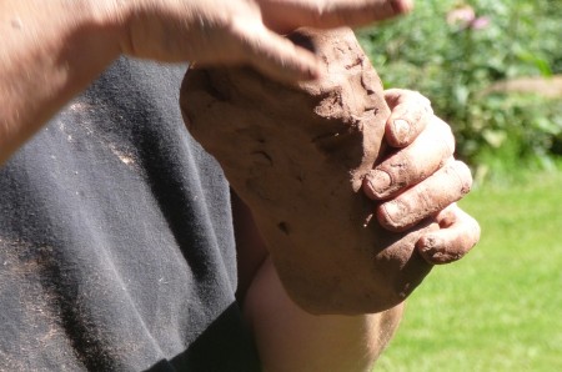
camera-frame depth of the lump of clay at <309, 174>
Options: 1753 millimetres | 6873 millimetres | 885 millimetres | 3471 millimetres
885 millimetres
